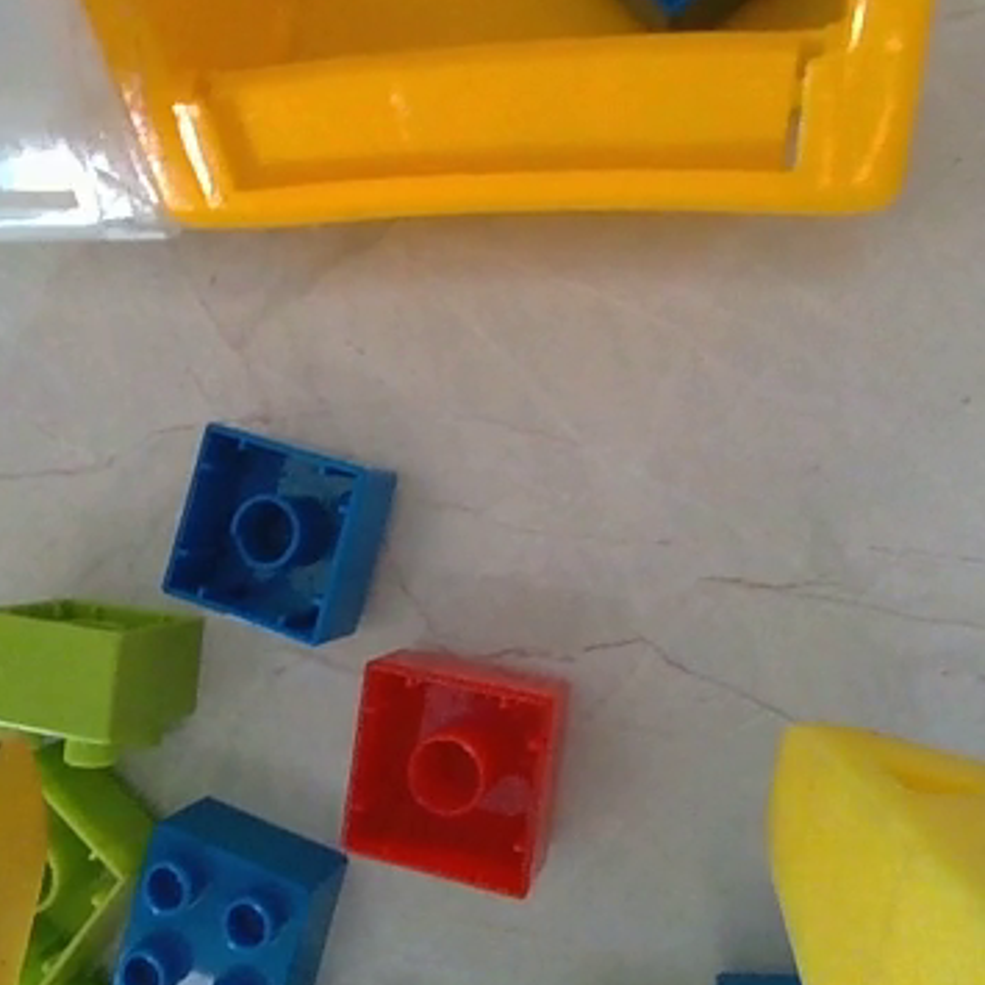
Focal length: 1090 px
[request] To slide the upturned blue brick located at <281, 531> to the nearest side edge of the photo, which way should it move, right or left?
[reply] left
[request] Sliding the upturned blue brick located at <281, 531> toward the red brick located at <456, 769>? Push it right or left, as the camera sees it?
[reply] right
